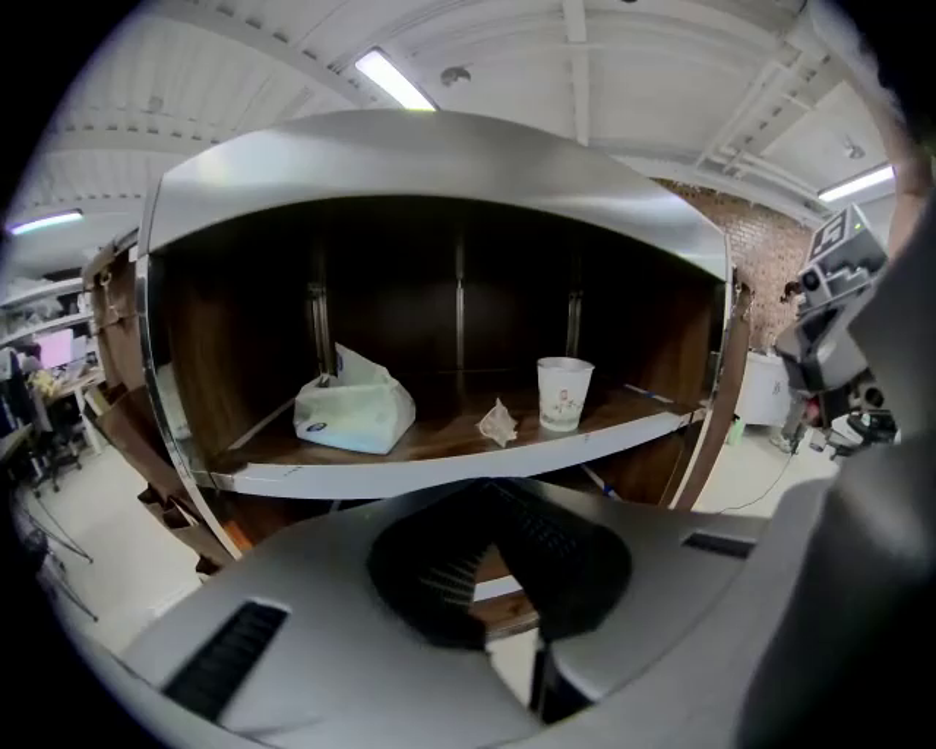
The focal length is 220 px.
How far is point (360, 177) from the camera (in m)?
0.105
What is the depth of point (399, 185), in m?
0.117
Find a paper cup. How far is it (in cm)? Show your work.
Pixel: (566, 394)
Edge pixels: (538, 394), (585, 394)
Size in pixels = 585 - 538 = 47 px
Physical size ≈ 5.7 cm
Depth = focal length · physical size / size in pixels = 220 · 5.7 / 47 = 26.7 cm
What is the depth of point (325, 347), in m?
0.452
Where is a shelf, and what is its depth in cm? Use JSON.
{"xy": [468, 467], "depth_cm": 20.7}
